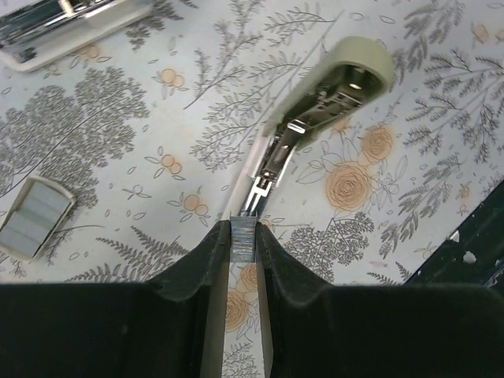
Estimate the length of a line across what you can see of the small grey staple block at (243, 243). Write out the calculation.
True span ~ 2.2 cm
Endpoints: (243, 216), (243, 262)
Span in the image = 262 - 216 = 46 px
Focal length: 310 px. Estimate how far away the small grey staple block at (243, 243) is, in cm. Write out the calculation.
Distance = focal length * true span / span in the image = 310 * 2.2 / 46 = 14.8 cm
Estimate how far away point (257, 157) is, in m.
0.241
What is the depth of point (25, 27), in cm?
17.8
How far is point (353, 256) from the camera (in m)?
0.270
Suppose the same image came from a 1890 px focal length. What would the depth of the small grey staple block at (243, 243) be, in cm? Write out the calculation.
Distance = focal length * true span / span in the image = 1890 * 2.2 / 46 = 90.4 cm
